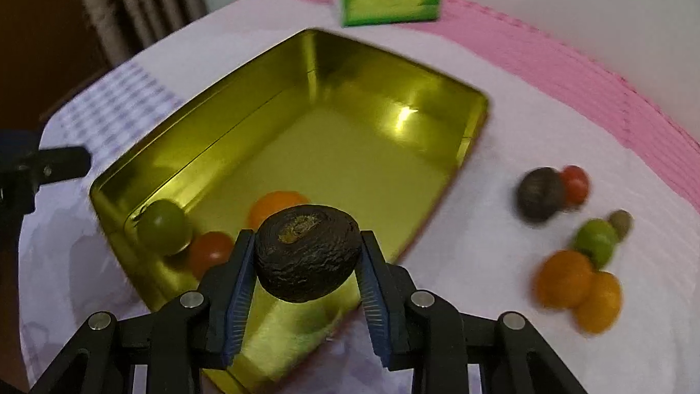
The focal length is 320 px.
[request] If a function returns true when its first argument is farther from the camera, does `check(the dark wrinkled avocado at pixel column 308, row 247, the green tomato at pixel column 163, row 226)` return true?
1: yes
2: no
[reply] 2
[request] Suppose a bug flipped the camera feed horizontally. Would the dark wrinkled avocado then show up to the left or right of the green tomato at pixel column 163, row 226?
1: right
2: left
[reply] 2
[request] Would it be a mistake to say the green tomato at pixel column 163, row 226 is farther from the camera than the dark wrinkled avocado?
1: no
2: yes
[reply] 1
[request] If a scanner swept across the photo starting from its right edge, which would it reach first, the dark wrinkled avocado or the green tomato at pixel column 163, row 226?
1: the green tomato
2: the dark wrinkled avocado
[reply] 2
